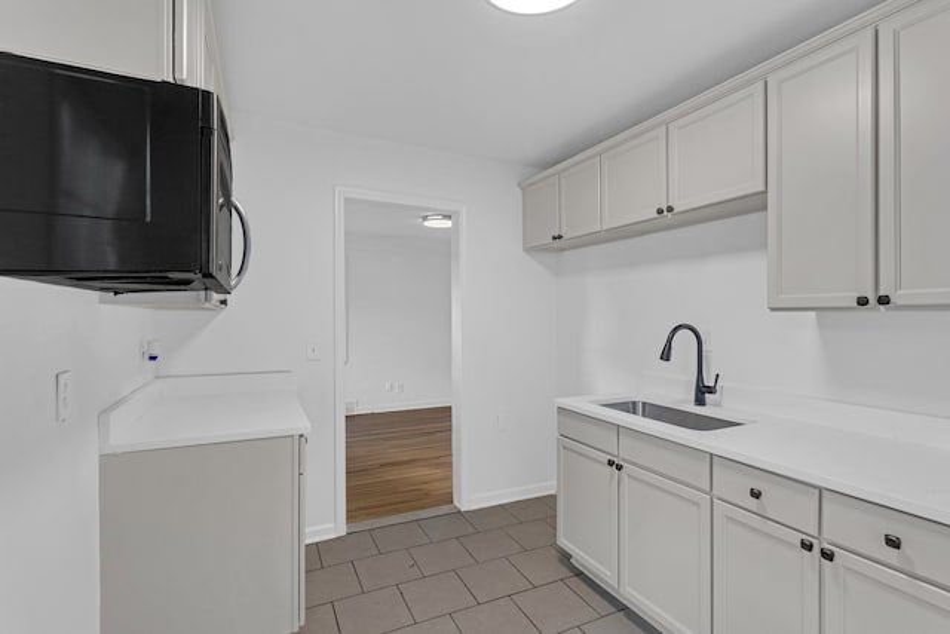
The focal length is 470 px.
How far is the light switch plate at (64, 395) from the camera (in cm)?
124.6
